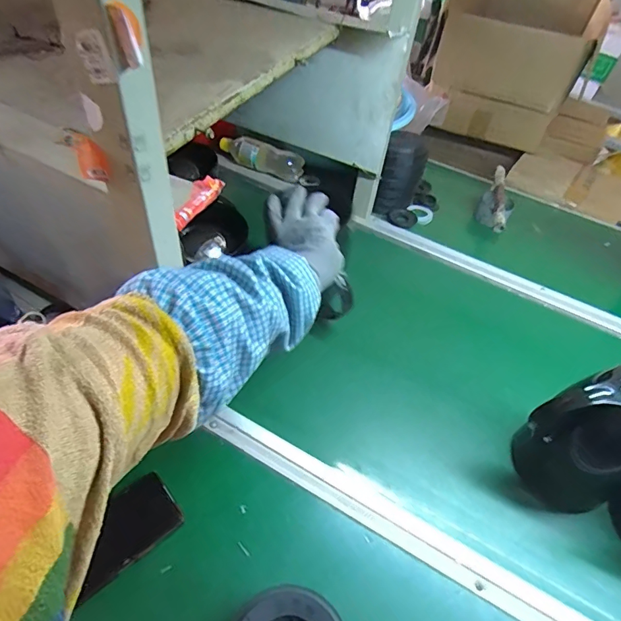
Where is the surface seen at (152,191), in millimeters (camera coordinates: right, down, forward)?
(-123, -92, 340)

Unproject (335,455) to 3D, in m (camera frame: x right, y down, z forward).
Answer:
(0.035, 0.203, 0.614)

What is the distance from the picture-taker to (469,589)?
506 mm

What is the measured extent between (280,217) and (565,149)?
1469mm

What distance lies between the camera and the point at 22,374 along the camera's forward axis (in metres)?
0.215

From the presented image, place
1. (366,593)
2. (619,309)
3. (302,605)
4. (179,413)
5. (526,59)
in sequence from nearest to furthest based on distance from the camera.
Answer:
(179,413) < (302,605) < (366,593) < (619,309) < (526,59)

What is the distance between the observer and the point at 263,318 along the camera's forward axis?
404 mm

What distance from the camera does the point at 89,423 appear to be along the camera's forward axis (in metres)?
0.235

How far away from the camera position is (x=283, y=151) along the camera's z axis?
3.439ft

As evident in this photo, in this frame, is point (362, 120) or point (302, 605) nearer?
point (302, 605)

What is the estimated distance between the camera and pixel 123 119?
11.18 inches

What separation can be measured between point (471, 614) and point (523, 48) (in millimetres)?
1531

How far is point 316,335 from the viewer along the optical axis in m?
0.729

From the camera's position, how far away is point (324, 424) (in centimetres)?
64.1

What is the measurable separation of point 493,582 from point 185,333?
46.8cm

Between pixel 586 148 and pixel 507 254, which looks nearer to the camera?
pixel 507 254

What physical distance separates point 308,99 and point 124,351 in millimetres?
729

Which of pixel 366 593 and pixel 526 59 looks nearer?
pixel 366 593

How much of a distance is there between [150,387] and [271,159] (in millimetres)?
848

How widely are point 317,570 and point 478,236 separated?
0.798 meters

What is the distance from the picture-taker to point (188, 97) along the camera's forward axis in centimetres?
55.4

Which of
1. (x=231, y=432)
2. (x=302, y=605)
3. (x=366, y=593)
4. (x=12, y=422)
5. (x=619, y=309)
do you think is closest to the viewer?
(x=12, y=422)

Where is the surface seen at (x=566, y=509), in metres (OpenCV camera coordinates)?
(0.337, 0.262, 0.576)
